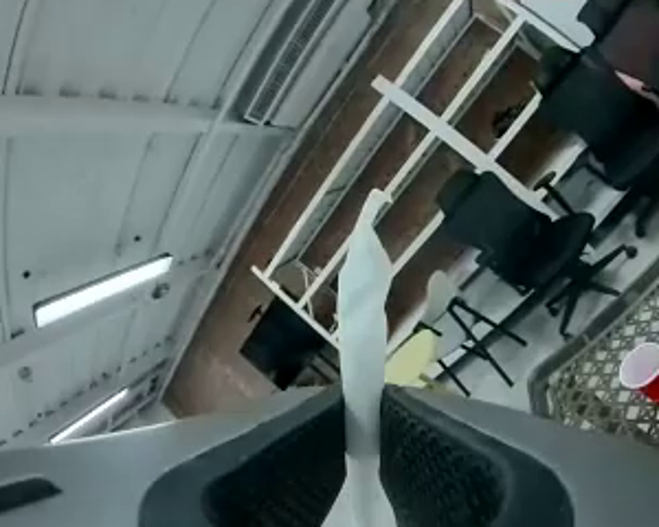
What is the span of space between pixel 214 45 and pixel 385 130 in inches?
61.19

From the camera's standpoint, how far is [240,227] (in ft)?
12.214

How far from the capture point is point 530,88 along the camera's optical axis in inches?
85.58

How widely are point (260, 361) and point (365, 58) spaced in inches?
132.73

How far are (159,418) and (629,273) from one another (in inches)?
281.45

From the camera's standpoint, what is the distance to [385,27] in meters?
2.527

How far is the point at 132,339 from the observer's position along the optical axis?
4.116 metres

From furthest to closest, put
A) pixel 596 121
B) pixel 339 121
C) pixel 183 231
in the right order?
pixel 183 231
pixel 339 121
pixel 596 121

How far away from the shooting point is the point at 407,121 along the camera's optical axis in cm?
270.7

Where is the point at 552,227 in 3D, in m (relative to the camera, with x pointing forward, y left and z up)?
(1.728, -1.337, 0.197)

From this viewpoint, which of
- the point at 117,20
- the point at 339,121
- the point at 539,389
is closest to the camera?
the point at 539,389

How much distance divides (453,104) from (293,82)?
1276 millimetres

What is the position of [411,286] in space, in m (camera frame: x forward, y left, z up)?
(3.119, -0.784, -0.229)

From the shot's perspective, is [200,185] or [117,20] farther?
[200,185]

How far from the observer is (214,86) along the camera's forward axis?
2.229 m

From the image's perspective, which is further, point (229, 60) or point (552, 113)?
point (229, 60)

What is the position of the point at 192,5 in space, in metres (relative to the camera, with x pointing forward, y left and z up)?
(1.555, 0.845, 1.469)

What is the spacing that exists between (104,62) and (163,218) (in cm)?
165.5

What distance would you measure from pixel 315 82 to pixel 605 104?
7.317 feet

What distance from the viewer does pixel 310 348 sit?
136.76 inches

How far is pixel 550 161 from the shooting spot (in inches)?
89.20

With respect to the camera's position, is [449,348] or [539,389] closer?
[539,389]

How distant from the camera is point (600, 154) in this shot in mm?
1536
